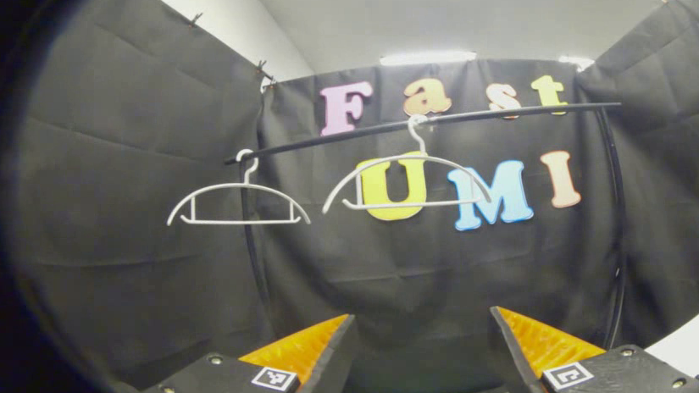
Tell which is farther away: the rail at <465, 116> or the spot at pixel <213, 245>. the spot at pixel <213, 245>
How do the spot at pixel <320, 211> and the spot at pixel <418, 119> compare, which is closer to the camera? the spot at pixel <418, 119>
the camera and the spot at pixel <326, 40> more than 190cm apart? yes
